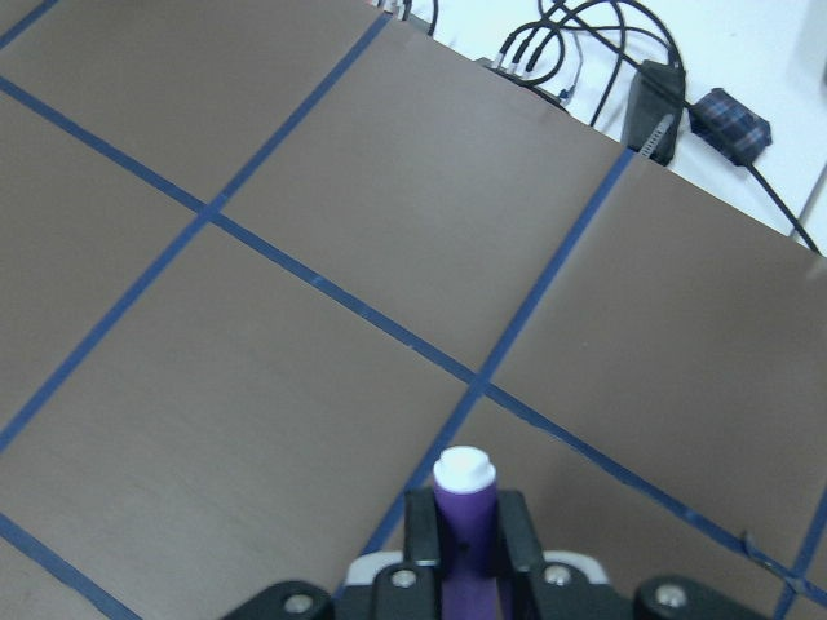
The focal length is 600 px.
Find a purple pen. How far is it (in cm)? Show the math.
Location: (463, 470)
Opposite edges: (443, 533), (493, 532)
Apparent size = √((493 - 443)² + (533 - 532)²) = 50 px
Physical size ≈ 1.1 cm
Distance from the camera = focal length × physical size / apparent size = 600 × 1.1 / 50 = 13.2 cm
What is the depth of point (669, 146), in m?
0.549
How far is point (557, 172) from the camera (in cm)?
48.3
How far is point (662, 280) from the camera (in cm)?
45.8
